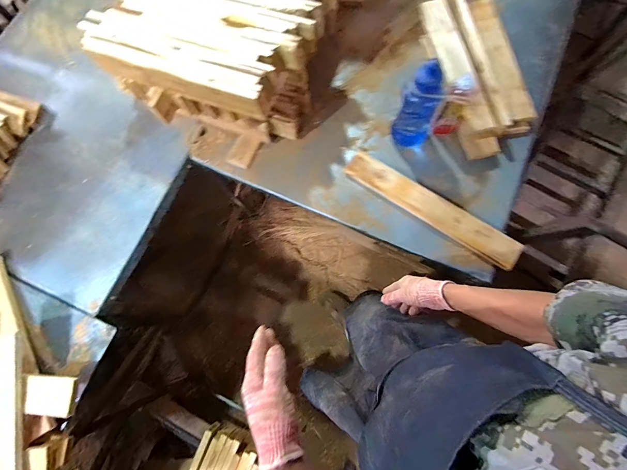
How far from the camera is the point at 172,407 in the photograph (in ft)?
3.858

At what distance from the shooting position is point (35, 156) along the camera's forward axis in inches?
37.86

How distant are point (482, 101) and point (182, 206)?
1.220 metres

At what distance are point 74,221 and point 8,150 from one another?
13.97 inches

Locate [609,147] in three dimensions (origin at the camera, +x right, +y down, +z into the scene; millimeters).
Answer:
(1352, -400, 1388)

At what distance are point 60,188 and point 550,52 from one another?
4.979 ft

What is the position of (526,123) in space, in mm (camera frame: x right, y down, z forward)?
(601, -314, 857)

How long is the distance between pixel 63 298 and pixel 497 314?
1028 mm

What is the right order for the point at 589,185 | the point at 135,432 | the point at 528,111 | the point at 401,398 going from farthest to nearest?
the point at 589,185 > the point at 135,432 > the point at 528,111 > the point at 401,398

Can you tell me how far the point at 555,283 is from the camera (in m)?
1.192

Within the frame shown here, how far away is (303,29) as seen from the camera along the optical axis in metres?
0.724

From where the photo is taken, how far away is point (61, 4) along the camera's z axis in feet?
3.915

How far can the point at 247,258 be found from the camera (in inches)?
59.12

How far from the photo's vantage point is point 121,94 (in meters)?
0.995

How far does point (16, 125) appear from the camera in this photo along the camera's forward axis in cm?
97.1

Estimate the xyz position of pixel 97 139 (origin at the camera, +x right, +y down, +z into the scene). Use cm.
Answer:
(-68.6, -30.5, 96.7)

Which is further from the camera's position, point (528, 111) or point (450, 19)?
point (450, 19)

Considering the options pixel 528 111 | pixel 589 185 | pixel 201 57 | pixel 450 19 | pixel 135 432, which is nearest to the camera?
pixel 201 57

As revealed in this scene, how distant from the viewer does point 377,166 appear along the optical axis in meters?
0.872

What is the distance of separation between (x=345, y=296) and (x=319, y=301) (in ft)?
0.402

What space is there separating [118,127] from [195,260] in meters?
0.656

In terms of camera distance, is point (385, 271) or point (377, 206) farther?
point (385, 271)
